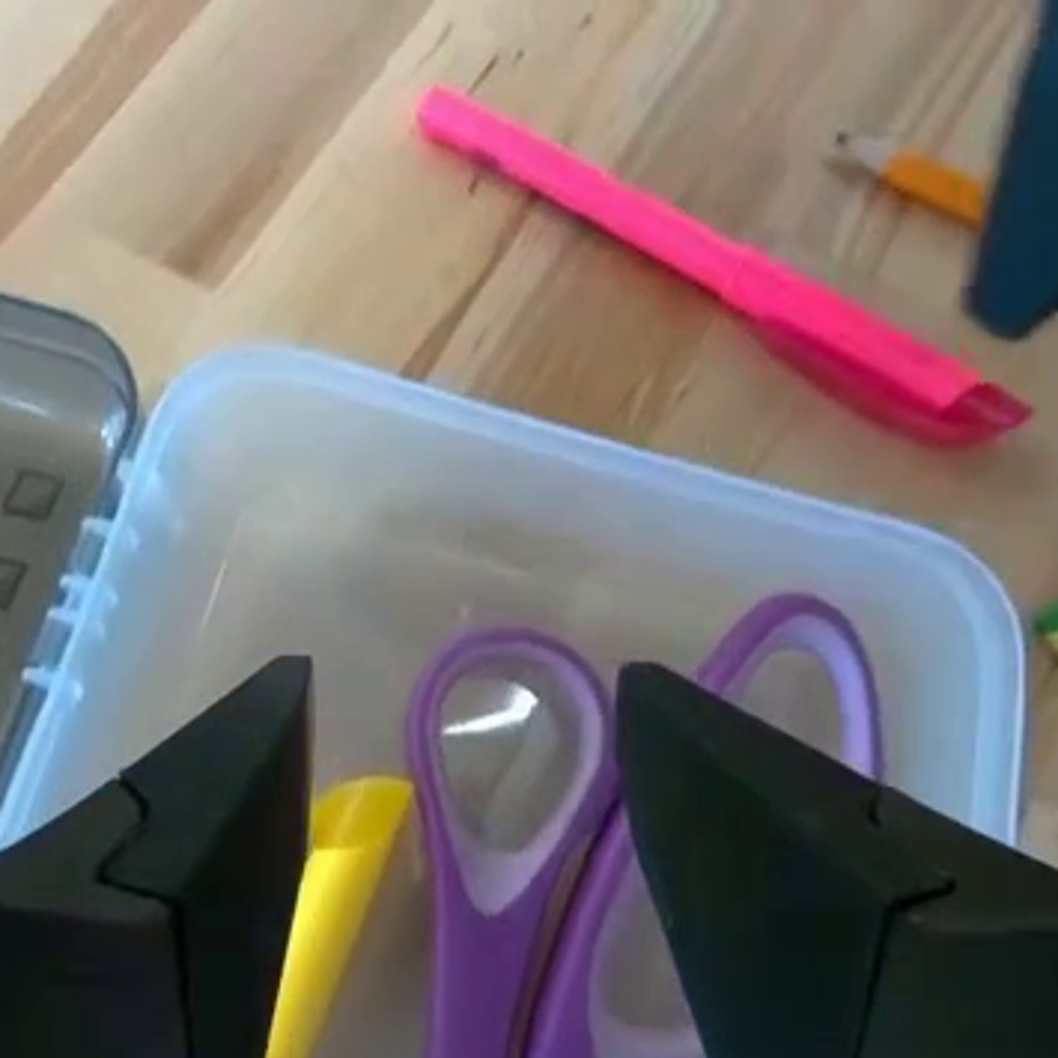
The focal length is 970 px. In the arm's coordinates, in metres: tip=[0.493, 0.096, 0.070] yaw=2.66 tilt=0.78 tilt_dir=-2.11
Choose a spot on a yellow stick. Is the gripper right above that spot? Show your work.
Yellow stick: at (326, 892)
Where the gripper would land: (445, 789)
Gap right in the picture ≈ -0.018 m
Gap up in the picture ≈ -0.016 m
Picture right, in the arm's axes = (cos(yaw), sin(yaw)) = (cos(2.66), sin(2.66)) = (-0.886, 0.463)
Picture up, in the arm's axes = (-sin(yaw), cos(yaw)) = (-0.463, -0.886)
Move = gap right × picture right + gap up × picture up = -0.018 × (-0.886, 0.463) + (-0.016) × (-0.463, -0.886) = (0.023, 0.006) m
Target = tip + move = (0.493, 0.096) + (0.023, 0.006) = (0.516, 0.102) m
Distance to move = √(0.023² + 0.006²) = 0.024 m
Lined up (within 0.02 m)? 0.024 ≥ 0.02, so no
